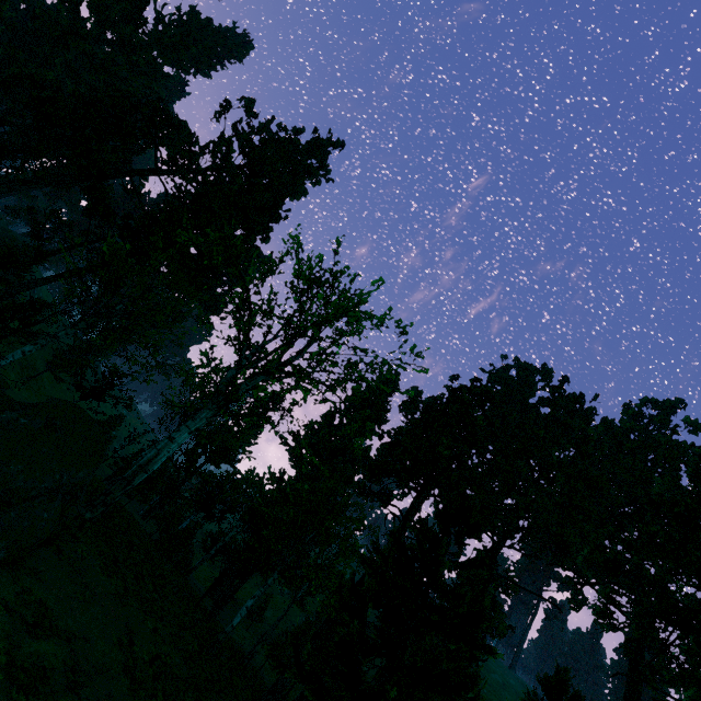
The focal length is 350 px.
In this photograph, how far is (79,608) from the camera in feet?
41.7

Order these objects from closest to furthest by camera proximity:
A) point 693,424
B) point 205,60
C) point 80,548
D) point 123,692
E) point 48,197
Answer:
point 123,692 → point 80,548 → point 693,424 → point 205,60 → point 48,197

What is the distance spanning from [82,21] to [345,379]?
73.7 metres

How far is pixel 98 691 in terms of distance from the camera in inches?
430

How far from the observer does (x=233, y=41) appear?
72.2 m

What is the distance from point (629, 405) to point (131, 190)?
75.6 m

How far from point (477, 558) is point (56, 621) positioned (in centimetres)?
1628

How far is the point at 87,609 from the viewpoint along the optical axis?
511 inches

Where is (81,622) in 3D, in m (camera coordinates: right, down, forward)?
(-9.46, 9.57, 12.33)

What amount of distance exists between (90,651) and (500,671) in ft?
304

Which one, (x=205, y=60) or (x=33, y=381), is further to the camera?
(x=205, y=60)

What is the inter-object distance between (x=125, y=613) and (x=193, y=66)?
89.1 m

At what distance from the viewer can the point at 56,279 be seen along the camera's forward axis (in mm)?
27703

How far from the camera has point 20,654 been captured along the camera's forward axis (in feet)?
31.3

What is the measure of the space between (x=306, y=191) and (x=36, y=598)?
4407cm

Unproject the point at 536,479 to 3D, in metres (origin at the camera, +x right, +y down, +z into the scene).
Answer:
(22.94, 15.90, 43.31)

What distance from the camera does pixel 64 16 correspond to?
55594 millimetres

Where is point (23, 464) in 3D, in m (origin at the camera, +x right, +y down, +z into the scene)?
(-11.85, 4.15, 12.70)

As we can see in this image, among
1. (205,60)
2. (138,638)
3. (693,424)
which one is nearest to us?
(138,638)

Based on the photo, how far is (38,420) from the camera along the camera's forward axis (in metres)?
14.6

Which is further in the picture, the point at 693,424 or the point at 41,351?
the point at 41,351

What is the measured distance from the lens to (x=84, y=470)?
14734 mm

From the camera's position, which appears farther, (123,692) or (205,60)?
(205,60)
